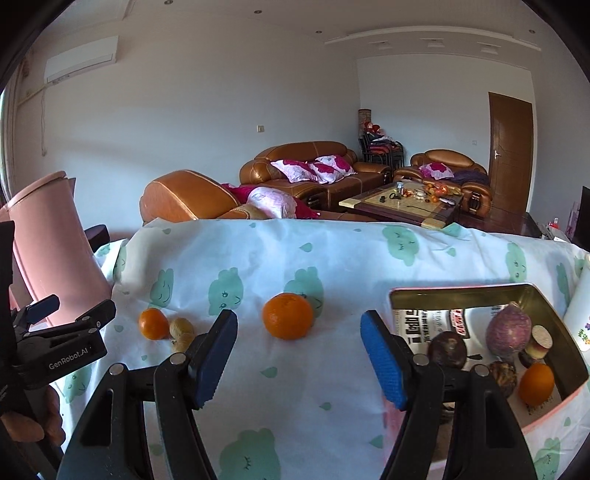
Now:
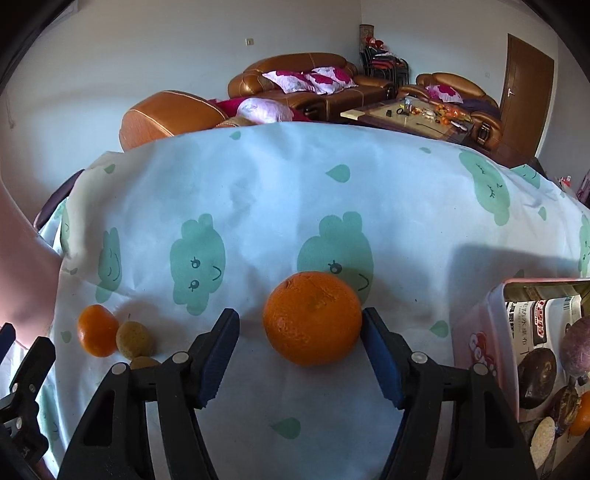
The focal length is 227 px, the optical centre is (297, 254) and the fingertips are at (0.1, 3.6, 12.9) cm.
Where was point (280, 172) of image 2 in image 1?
[276, 247]
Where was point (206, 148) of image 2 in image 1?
[235, 230]
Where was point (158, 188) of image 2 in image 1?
[204, 249]
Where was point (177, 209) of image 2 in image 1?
[216, 263]
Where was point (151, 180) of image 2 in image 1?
[199, 244]
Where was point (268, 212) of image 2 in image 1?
[268, 267]
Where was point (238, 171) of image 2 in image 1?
[253, 246]
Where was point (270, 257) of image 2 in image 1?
[269, 292]
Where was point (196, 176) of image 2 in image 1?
[228, 246]
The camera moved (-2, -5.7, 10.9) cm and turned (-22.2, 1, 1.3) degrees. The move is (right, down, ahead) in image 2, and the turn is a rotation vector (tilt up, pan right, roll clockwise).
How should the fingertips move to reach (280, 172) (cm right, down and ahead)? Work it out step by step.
Same point in image 1: (276, 247)
Lens distortion: too large to triangulate
Estimated depth ≈ 13.4 cm
Right of the camera ≈ -1.1 cm
Down from the camera ≈ -5.1 cm
Offset = (right, down, depth) - fingertips = (-1.1, -5.1, 13.4) - (0.1, 3.6, 12.9) = (-1.2, -8.7, 0.5) cm
Would closing now pinch that exact spot? no
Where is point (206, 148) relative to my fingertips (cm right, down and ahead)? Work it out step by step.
Same point in image 1: (235, 230)
Lens distortion: too large to triangulate
Estimated depth ≈ 14.7 cm
Right of the camera ≈ -6.8 cm
Down from the camera ≈ -8.0 cm
Offset = (right, down, depth) - fingertips = (-6.8, -8.0, 14.7) - (0.1, 3.6, 12.9) = (-6.9, -11.6, 1.8) cm
Would closing now pinch that exact spot? no
